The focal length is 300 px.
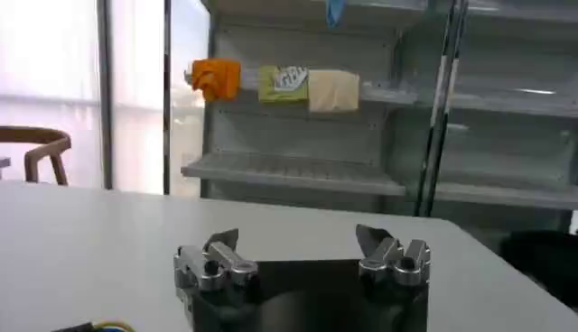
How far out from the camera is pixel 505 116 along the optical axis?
1.49 m

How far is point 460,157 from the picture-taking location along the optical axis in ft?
5.01

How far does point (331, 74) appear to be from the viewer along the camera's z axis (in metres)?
1.12

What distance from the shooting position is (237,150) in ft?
5.14

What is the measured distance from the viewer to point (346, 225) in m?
0.58

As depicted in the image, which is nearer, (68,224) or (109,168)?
(68,224)

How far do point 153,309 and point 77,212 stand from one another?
1.108 feet

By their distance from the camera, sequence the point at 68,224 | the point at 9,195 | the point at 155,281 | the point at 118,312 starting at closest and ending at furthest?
the point at 118,312
the point at 155,281
the point at 68,224
the point at 9,195

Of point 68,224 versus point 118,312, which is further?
point 68,224

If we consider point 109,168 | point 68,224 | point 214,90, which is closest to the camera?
point 68,224

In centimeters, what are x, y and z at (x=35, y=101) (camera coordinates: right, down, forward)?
(-159.1, -43.6, 183.1)

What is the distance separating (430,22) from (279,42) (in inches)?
27.25

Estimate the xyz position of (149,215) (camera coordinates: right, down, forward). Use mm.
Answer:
(-261, 79, 544)

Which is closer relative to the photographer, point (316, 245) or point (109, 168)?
point (316, 245)

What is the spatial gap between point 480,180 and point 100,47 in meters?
2.18

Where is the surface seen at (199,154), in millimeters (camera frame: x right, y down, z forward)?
(-449, -82, 1437)

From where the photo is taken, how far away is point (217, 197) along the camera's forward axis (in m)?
1.58

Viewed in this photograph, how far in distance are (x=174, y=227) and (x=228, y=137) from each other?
1.10 m

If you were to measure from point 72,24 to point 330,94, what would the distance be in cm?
165.0

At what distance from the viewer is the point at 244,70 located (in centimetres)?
117.5

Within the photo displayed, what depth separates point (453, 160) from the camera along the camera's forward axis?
1.53m

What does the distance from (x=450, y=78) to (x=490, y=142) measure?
72.7cm

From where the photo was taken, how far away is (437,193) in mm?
1190
